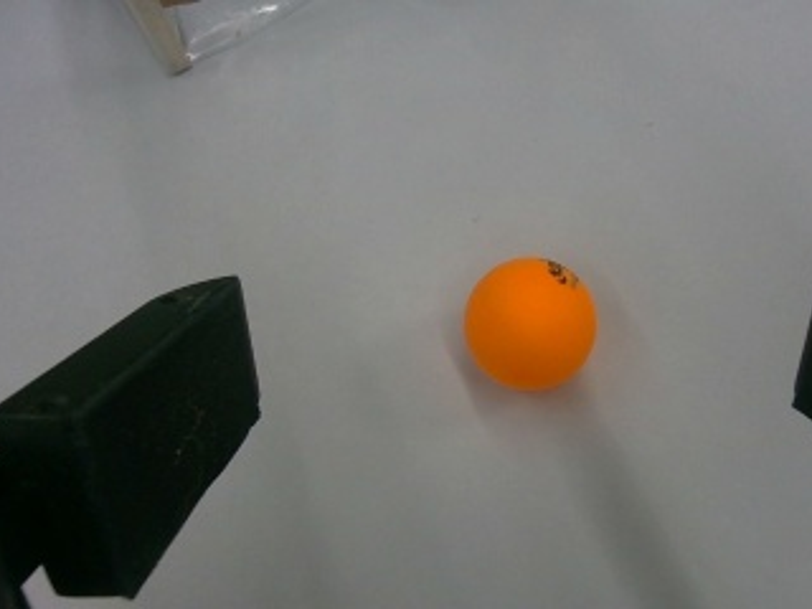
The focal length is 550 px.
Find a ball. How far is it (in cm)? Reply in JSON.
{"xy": [531, 320], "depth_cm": 15.3}
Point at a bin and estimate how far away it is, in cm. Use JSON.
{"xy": [201, 26], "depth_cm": 25.5}
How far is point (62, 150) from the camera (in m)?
0.230
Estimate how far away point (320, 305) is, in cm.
19.6
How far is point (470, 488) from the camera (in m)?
0.170
